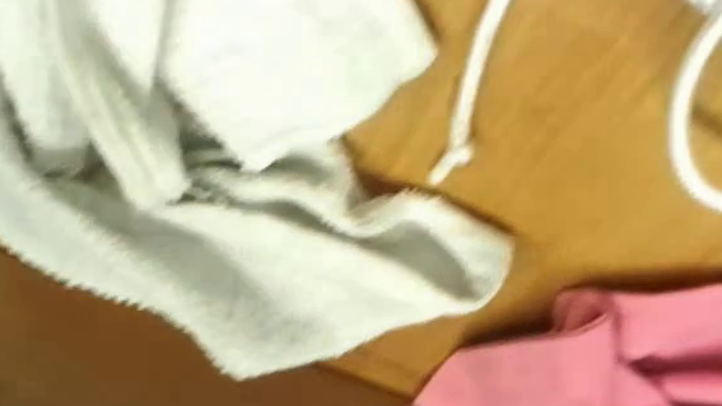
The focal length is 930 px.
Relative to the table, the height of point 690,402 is 0.03 m.
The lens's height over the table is 0.26 m.
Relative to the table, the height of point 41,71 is 0.04 m.
